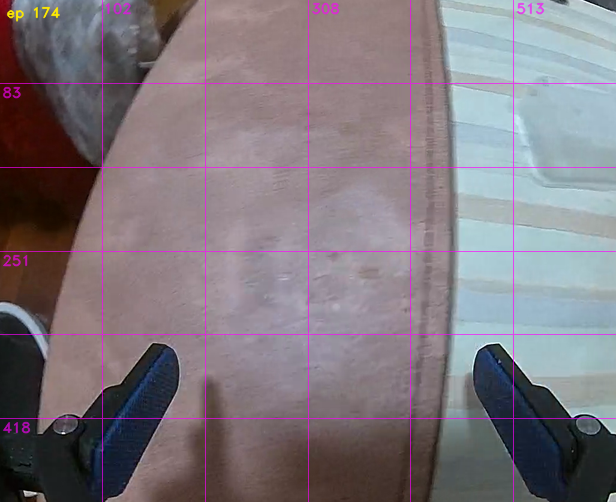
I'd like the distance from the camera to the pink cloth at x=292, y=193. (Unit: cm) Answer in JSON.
{"answer_cm": 16.5}

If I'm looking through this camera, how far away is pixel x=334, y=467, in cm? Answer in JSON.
{"answer_cm": 12.3}

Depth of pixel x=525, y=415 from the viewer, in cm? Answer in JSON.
{"answer_cm": 7.2}

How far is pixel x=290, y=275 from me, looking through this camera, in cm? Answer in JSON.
{"answer_cm": 15.2}

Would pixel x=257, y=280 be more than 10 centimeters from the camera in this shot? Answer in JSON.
{"answer": true}

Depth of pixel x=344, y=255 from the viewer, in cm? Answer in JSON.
{"answer_cm": 15.2}

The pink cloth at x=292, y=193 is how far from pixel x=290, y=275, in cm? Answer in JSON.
{"answer_cm": 3.8}

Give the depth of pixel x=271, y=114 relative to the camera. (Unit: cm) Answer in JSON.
{"answer_cm": 18.3}

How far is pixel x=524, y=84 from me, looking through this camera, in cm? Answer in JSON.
{"answer_cm": 17.4}

